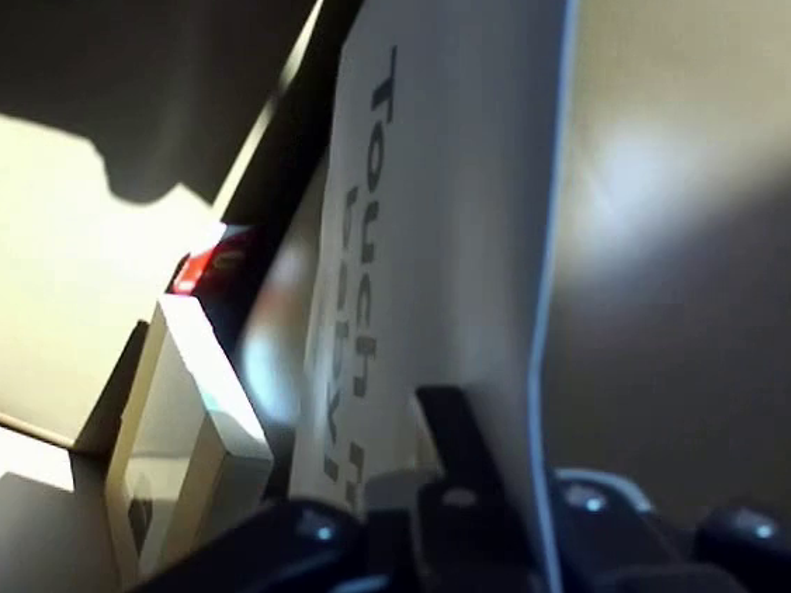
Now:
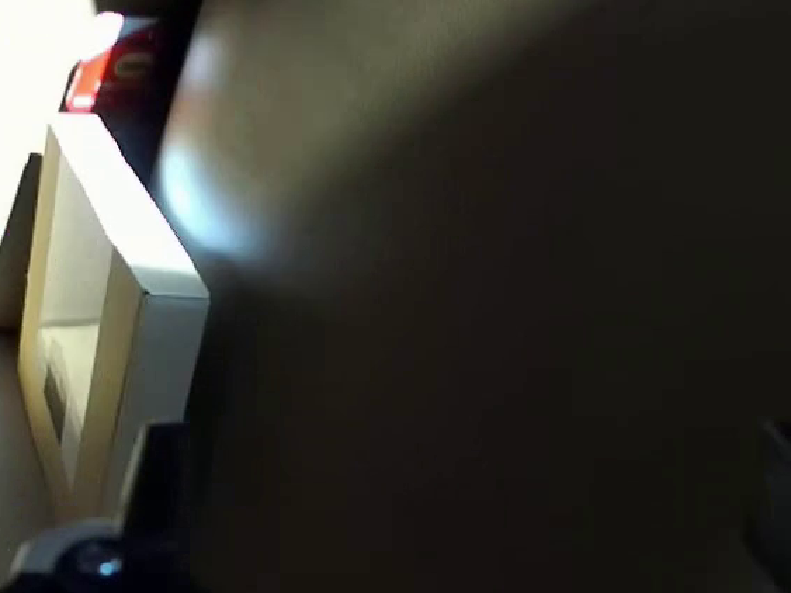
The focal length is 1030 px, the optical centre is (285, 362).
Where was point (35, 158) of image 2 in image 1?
[143, 325]
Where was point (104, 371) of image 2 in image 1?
[187, 502]
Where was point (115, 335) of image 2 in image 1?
[199, 476]
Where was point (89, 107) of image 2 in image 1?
[190, 290]
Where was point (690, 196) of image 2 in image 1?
[603, 432]
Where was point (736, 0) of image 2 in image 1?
[637, 311]
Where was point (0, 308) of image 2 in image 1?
[95, 438]
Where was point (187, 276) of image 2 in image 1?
[257, 437]
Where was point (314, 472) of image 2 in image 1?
out of view
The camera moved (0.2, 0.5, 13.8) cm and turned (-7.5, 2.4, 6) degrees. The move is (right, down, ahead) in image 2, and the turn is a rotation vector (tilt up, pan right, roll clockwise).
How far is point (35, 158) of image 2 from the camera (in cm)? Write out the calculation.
Match in image 1: (143, 325)
Lens distortion: small
With the camera's turn undone = (143, 325) rotated by (7.5, -2.4, -6) degrees = (86, 206)
Shift in x = 86 - 35 = 51 px
Pixels from centre = 86 - 285 = -199 px
Depth = (focal length × move right - pixels from centre × move ahead) / shift = (1030 × 0.2 - (-199) × 13.8) / 51 = (206 - (-2746.2)) / 51 = 2952.2 / 51 = 57.9 cm
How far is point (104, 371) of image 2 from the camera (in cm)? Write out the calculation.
Match in image 1: (187, 502)
Lens distortion: small
With the camera's turn undone = (187, 502) rotated by (7.5, -2.4, -6) degrees = (153, 379)
Shift in x = 153 - 104 = 49 px
Pixels from centre = 153 - 285 = -132 px
Depth = (focal length × move right - pixels from centre × move ahead) / shift = (1030 × 0.2 - (-132) × 13.8) / 49 = (206 - (-1821.6)) / 49 = 2027.6 / 49 = 41.4 cm
